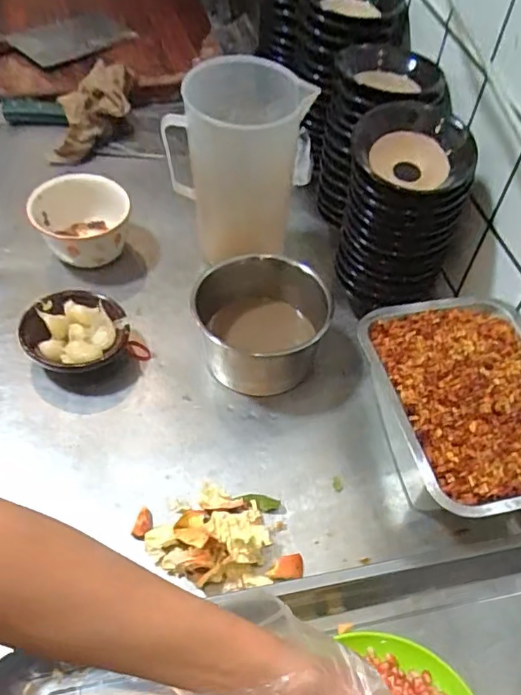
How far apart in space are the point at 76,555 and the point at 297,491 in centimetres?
32.6

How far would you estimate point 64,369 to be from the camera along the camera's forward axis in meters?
0.632

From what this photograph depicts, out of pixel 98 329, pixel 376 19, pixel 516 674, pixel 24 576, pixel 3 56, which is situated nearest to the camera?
pixel 24 576

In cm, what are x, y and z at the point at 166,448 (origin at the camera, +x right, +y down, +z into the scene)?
(-10.6, 12.2, 60.7)

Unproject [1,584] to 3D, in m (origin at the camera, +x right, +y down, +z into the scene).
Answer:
(-0.132, 0.121, 0.254)

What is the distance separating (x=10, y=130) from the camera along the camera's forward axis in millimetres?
996

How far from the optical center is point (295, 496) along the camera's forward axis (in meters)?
0.560

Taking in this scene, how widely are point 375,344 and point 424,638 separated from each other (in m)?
0.303

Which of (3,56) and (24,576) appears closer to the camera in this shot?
(24,576)

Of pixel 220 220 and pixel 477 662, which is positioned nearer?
pixel 477 662

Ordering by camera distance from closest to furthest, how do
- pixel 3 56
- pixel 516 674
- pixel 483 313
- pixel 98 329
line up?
pixel 516 674 → pixel 483 313 → pixel 98 329 → pixel 3 56

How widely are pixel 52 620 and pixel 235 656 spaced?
10.7 centimetres

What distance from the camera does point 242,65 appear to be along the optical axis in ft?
2.376

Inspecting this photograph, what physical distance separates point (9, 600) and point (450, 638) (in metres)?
0.398

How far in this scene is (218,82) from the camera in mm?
731

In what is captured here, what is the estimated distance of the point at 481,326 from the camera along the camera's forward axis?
609mm

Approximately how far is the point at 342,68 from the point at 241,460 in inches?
19.55

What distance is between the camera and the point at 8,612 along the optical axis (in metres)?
0.253

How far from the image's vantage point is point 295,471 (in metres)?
0.581

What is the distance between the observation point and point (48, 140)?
988 mm

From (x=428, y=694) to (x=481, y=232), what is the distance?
0.519m

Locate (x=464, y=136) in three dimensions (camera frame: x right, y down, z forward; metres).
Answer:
(0.206, -0.192, 0.625)

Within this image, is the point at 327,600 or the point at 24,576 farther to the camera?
the point at 327,600
